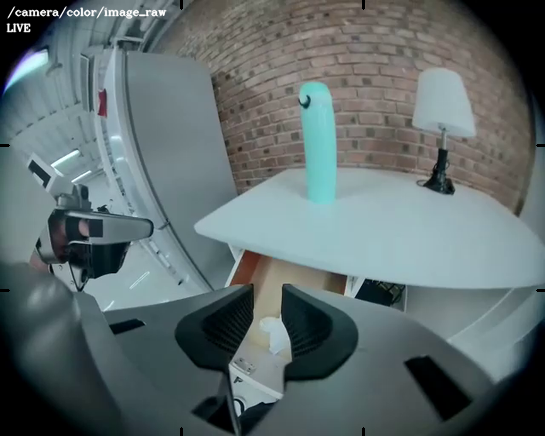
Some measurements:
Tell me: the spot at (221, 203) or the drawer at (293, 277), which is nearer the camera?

The drawer at (293, 277)

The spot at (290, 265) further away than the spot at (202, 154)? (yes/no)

No

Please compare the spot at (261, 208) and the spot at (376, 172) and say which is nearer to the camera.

The spot at (261, 208)

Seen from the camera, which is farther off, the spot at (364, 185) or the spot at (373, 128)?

The spot at (373, 128)

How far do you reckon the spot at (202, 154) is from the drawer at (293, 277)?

About 69.2 cm

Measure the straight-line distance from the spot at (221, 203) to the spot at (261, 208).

About 52.8 cm

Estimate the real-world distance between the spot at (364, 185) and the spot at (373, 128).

About 35.3 cm

